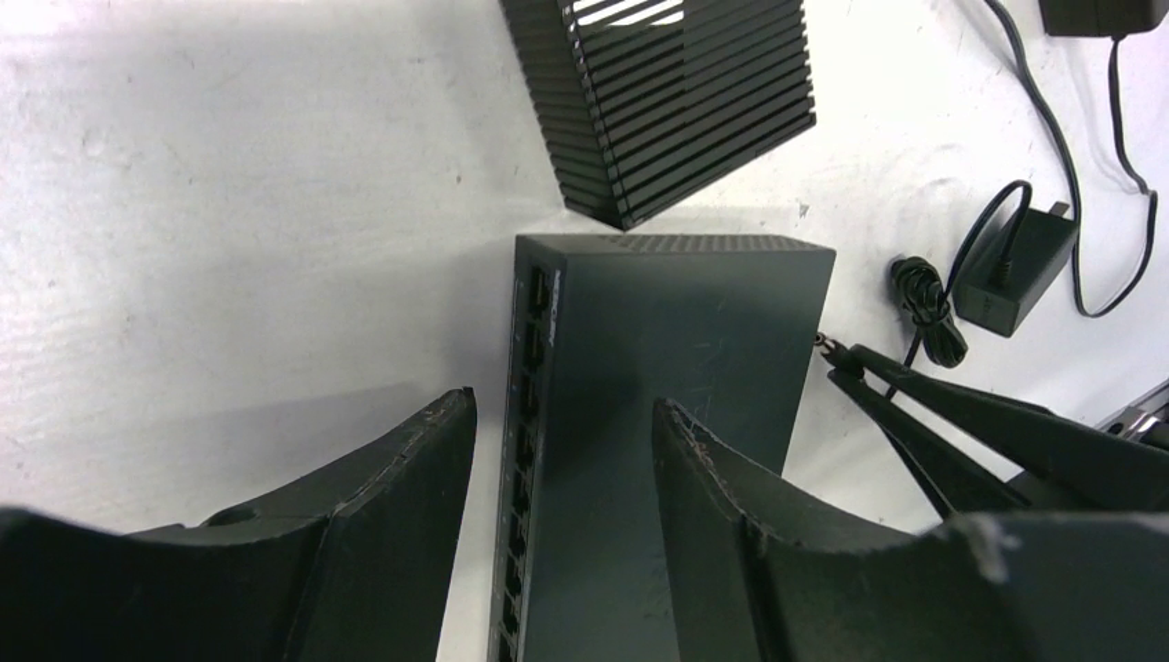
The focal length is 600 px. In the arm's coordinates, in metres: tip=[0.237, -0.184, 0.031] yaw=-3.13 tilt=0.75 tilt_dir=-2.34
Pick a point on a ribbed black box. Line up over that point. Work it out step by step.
Ribbed black box: pixel (676, 97)
Where the gripper would land: (560, 406)
Offset right in the image ≈ 0.029 m
Offset up in the image ≈ 0.073 m
Image right, in the arm's axes = (cos(yaw), sin(yaw)) = (cos(-3.13), sin(-3.13)) = (-1.000, -0.012)
Image up, in the arm's axes = (-sin(yaw), cos(yaw)) = (0.012, -1.000)
Move = offset right × image right + offset up × image up = 0.029 × (-1.000, -0.012) + 0.073 × (0.012, -1.000) = (-0.028, -0.073) m
Goal = tip + move = (0.237, -0.184) + (-0.028, -0.073) = (0.209, -0.257) m
Distance to move = √((-0.028)² + (-0.073)²) = 0.078 m
Lined up to begin with (within 0.02 m)? 0.078 ≥ 0.02, so no
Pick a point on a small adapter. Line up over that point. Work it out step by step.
Small adapter: pixel (1013, 255)
Where the gripper would land: (560, 406)
Offset right in the image ≈ 0.235 m
Offset up in the image ≈ 0.008 m
Image right, in the arm's axes = (cos(yaw), sin(yaw)) = (cos(-3.13), sin(-3.13)) = (-1.000, -0.012)
Image up, in the arm's axes = (-sin(yaw), cos(yaw)) = (0.012, -1.000)
Move = offset right × image right + offset up × image up = 0.235 × (-1.000, -0.012) + 0.008 × (0.012, -1.000) = (-0.235, -0.011) m
Goal = tip + move = (0.237, -0.184) + (-0.235, -0.011) = (0.002, -0.195) m
Distance to move = √((-0.235)² + (-0.011)²) = 0.235 m
Lined up to begin with (within 0.02 m)? 0.235 ≥ 0.02, so no
